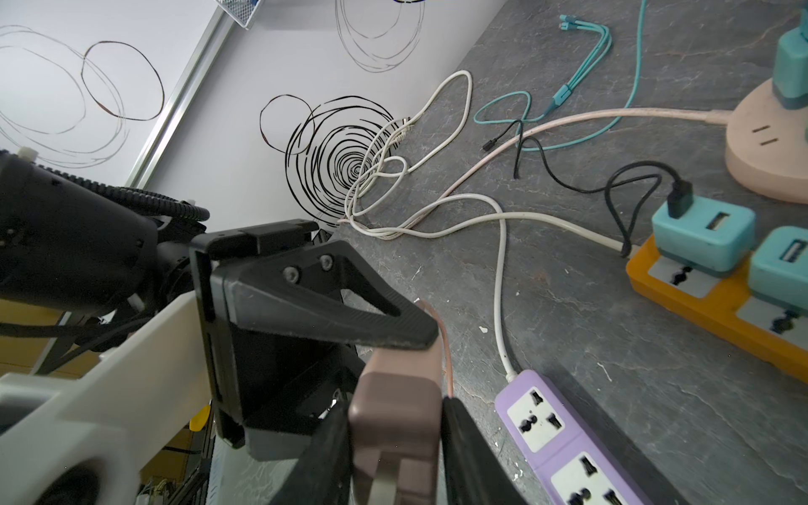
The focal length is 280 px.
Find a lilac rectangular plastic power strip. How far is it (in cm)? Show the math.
Pixel: (573, 440)
Opposite edges: (538, 477), (593, 432)
Apparent size = √((593 − 538)² + (477 − 432)²) = 71 px
Real size ≈ 5.1 cm
Distance = focal length × real size / apparent size = 280 × 5.1 / 71 = 20.1 cm
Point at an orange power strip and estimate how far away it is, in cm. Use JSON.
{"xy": [719, 304], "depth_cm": 18.3}
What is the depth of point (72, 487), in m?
0.075
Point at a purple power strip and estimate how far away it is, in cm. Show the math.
Pixel: (582, 477)
Opposite edges: (538, 477), (593, 432)
Apparent size = √((593 − 538)² + (477 − 432)²) = 71 px
Real size ≈ 5.1 cm
Distance = focal length × real size / apparent size = 280 × 5.1 / 71 = 20.1 cm
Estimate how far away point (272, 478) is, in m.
0.478
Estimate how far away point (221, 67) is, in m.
0.556
